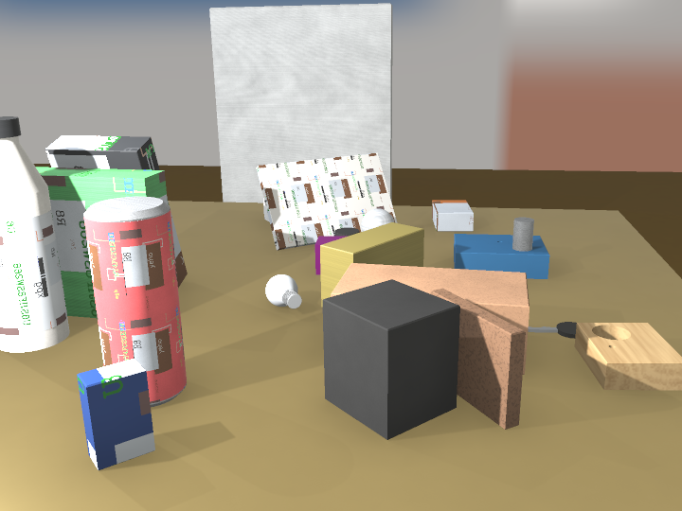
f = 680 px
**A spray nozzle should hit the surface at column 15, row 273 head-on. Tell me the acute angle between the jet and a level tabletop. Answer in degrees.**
0

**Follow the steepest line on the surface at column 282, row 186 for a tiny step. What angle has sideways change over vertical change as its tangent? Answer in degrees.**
30

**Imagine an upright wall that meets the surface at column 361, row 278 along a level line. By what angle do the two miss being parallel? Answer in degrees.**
90

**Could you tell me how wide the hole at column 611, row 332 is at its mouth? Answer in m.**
0.03

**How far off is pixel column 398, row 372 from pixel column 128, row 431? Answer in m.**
0.16

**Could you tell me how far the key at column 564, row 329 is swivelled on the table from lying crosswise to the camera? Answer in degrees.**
12

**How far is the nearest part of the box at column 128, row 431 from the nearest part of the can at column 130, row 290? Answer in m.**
0.03

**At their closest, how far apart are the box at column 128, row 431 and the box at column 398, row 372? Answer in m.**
0.12

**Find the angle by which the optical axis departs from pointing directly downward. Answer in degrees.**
72

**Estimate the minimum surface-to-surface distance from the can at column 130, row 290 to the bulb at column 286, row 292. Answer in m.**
0.13

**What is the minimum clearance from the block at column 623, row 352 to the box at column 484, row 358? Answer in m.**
0.08

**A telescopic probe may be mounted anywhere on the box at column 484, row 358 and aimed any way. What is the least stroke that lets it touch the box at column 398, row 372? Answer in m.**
0.01

